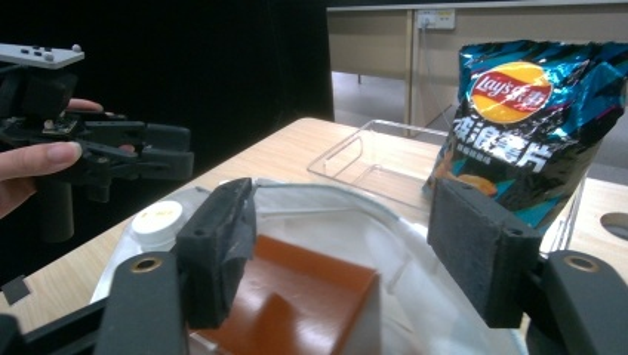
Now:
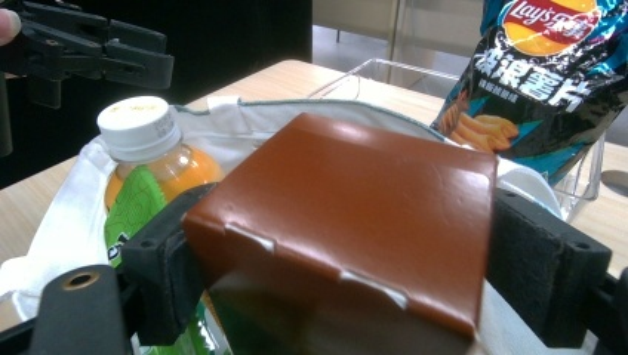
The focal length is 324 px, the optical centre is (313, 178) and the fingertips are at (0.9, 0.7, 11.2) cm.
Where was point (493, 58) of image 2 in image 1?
[466, 126]
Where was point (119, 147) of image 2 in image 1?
[146, 244]
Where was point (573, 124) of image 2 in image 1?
[543, 183]
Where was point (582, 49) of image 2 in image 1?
[540, 117]
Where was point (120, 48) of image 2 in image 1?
[152, 153]
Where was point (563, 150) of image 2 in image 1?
[540, 204]
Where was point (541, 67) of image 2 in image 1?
[507, 133]
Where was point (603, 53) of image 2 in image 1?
[559, 120]
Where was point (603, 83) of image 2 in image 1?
[561, 147]
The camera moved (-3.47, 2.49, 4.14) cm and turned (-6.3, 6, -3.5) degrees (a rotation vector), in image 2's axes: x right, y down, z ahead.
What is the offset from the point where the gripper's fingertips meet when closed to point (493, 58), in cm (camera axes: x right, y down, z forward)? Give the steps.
Match in image 1: (466, 126)
Lens distortion: small
With the camera's turn undone = (466, 126) rotated by (6.3, -6, 3.5) degrees = (433, 100)
Disparity in x = 433 - 493 = -60 px
Pixels from centre = 433 - 313 = 120 px
Depth = (focal length * move right - pixels from centre * move ahead) / disparity = (324 * (-3.47) - 120 * 4.14) / (-60) = (-1124.28 - 496.8) / (-60) = -1621.08 / (-60) = 27.0 cm
Right of the camera: about 15.2 cm
Down from the camera: about -10.1 cm
From the fingertips = (right, down, depth) - fingertips = (15.2, -10.1, 27.0) - (0.9, 0.7, 11.2) = (14.3, -10.8, 15.8) cm
Between the fingers? no
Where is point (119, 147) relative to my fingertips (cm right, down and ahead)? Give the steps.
Match in image 1: (146, 244)
Lens distortion: small
With the camera's turn undone = (146, 244) rotated by (6.3, -6, 3.5) degrees = (101, 199)
Disparity in y = 199 - 147 = 52 px
Pixels from centre = 199 - 178 = 21 px
Depth = (focal length * move down - pixels from centre * move ahead) / disparity = (324 * 2.49 - 21 * 4.14) / 52 = (806.76 - 86.94) / 52 = 719.82 / 52 = 13.8 cm
Right of the camera = (x - centre x) * depth / focal length = (119 - 313) * 13.8 / 324 = -8.3 cm
Down from the camera = (y - centre y) * depth / focal length = (147 - 178) * 13.8 / 324 = -1.3 cm
From the fingertips = (right, down, depth) - fingertips = (-8.3, -1.3, 13.8) - (0.9, 0.7, 11.2) = (-9.2, -2.0, 2.6) cm
Between the fingers? no
